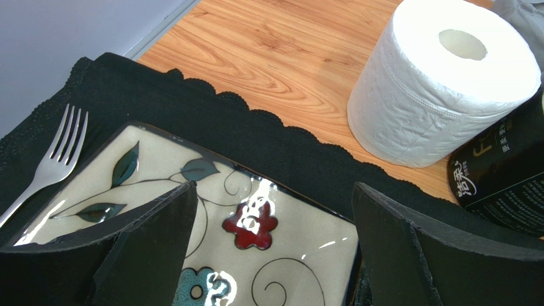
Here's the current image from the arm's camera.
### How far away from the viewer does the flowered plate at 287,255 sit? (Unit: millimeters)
196 millimeters

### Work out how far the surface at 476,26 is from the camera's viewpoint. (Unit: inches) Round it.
8 inches

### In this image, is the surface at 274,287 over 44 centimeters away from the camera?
no

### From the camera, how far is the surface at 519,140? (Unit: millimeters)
195 millimeters

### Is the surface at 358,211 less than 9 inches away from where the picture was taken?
yes

